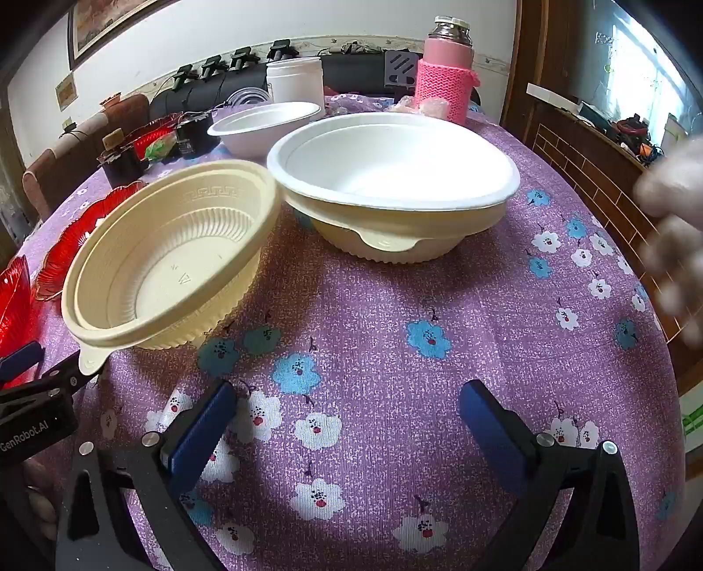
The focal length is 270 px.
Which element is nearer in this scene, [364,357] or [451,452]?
[451,452]

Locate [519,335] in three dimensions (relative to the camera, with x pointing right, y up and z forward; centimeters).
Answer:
(9.4, -1.8, 12.6)

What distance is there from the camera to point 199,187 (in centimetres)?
15.0

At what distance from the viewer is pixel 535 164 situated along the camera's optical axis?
241 millimetres

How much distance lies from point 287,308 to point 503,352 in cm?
11.5

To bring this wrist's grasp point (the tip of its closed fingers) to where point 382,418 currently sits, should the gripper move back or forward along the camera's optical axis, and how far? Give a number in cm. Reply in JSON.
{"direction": "back", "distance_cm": 2.5}

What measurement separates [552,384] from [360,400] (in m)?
0.10

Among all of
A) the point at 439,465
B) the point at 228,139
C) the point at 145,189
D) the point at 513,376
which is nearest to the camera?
the point at 439,465

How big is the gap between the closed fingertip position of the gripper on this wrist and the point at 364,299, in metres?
0.04

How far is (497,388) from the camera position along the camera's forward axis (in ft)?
0.36

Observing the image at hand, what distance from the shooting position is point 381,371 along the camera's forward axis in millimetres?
117

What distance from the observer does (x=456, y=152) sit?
6.29 inches

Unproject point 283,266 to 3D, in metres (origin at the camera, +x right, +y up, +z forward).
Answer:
(-0.038, 0.021, 0.154)

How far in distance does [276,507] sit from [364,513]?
3.4 centimetres

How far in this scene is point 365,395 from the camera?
0.11 m

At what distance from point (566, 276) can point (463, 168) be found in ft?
0.36

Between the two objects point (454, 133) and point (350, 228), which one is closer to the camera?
point (350, 228)

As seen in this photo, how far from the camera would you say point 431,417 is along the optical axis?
0.340 ft

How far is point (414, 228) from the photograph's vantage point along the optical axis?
101mm

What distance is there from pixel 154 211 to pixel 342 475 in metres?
0.20

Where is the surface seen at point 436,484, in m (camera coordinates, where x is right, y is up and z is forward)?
(0.036, -0.073, 0.086)

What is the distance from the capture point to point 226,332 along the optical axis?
5.04 inches

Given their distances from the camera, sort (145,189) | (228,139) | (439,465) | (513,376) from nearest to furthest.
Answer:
(439,465), (513,376), (145,189), (228,139)

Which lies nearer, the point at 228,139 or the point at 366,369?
the point at 366,369

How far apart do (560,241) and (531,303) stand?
0.09 meters

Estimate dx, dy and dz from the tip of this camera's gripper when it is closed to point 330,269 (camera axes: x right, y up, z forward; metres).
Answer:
(-0.011, 0.056, 0.024)

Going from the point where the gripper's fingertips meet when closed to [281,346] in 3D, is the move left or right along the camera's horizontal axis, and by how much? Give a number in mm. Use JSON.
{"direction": "left", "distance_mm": 32}
